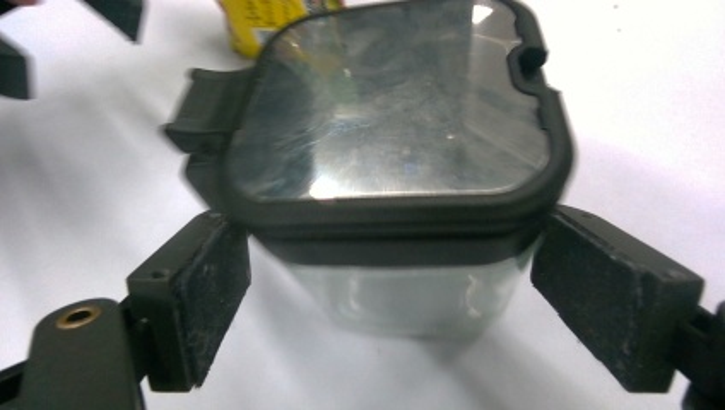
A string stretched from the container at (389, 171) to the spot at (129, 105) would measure 9.8 inches.
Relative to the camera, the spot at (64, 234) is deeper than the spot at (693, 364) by 5.5 inches.
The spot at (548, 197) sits 2.8 inches from the camera.
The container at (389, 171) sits 3.1 inches from the camera.
